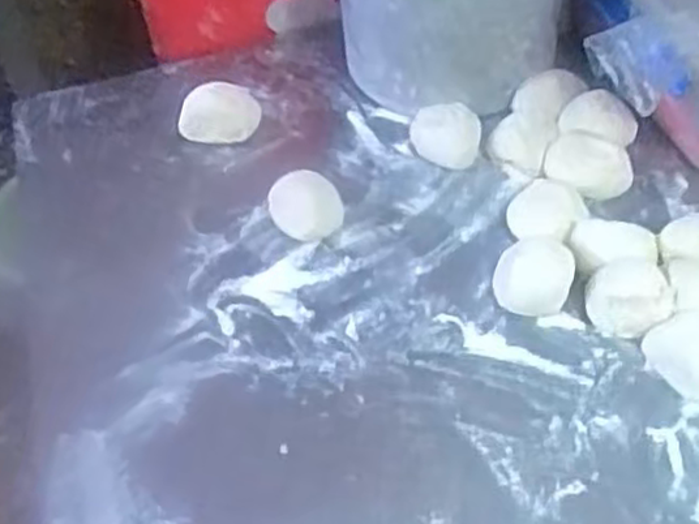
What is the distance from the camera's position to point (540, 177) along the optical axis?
2.381 feet

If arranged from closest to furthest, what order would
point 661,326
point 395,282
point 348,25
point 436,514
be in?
point 436,514 → point 661,326 → point 395,282 → point 348,25

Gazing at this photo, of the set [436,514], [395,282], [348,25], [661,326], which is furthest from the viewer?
[348,25]

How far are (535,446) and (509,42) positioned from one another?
1.124 feet

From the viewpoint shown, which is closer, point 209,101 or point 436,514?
point 436,514

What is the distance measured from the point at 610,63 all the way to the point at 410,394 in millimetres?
271

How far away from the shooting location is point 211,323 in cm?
67.6

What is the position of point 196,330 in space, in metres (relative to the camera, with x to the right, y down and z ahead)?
(-0.115, 0.051, 0.674)

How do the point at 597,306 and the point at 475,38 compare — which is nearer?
the point at 597,306

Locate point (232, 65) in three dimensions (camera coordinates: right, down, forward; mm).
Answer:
(-119, -200, 914)

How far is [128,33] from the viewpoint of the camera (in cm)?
141.8

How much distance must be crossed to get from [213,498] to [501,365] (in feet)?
0.710

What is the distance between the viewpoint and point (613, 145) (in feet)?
2.390

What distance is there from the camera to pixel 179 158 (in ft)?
2.688

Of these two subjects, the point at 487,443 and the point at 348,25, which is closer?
the point at 487,443

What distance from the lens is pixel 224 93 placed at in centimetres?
80.4

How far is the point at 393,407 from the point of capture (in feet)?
2.031

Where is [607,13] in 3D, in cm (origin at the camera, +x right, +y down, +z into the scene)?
(20.2, -19.5, 70.6)

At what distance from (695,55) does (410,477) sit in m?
0.348

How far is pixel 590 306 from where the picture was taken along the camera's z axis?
25.53 inches

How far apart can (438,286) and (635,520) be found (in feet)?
0.720

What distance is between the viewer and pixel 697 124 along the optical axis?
0.699 metres

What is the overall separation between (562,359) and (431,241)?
0.474 feet
